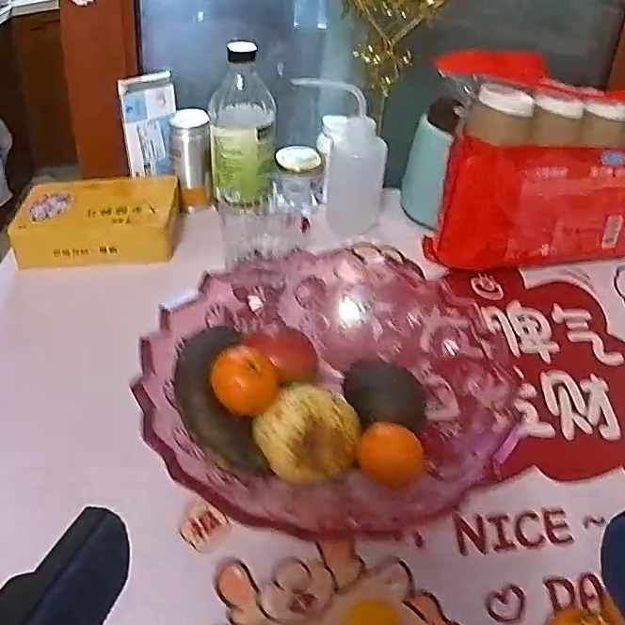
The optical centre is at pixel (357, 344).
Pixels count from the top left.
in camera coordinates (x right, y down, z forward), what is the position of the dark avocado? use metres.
(0.018, 0.030, 0.411)

